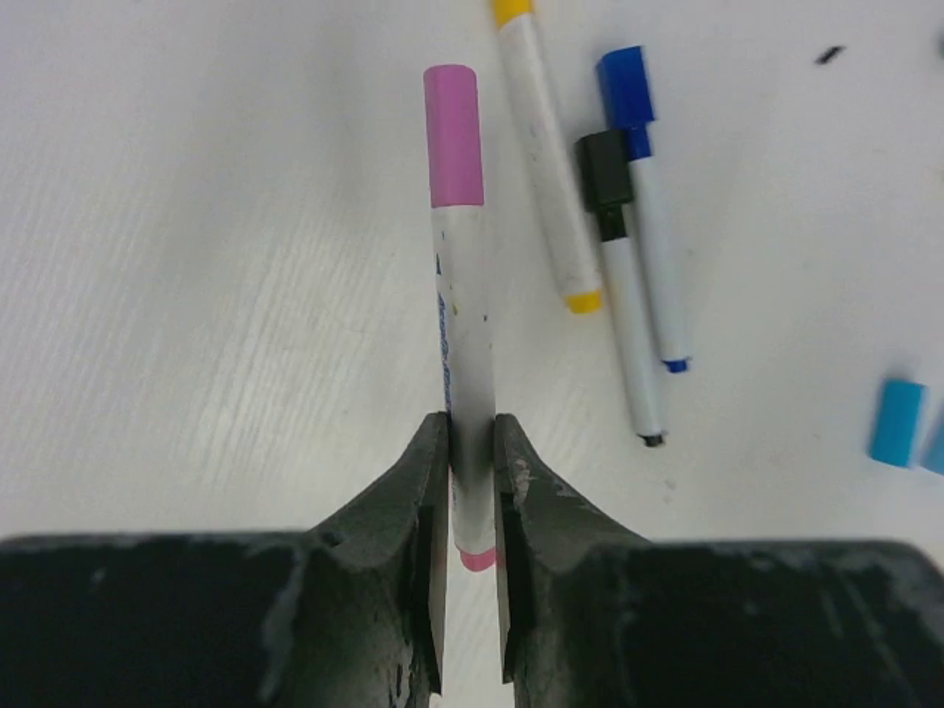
(1) How far is it from the pink cap at [453, 140] over to the blue cap at [900, 406]? [cm]
Solution: approximately 18.4 centimeters
(2) Tell me the distance from the camera to the pink cap at [453, 140]. [cm]
Solution: approximately 12.5 centimeters
(3) Ignore everything else; how wide is the pink cap at [453, 140]? [cm]
Solution: approximately 1.1 centimeters
(4) Check the length of the pink cap at [453, 140]. [cm]
Solution: approximately 2.9 centimeters
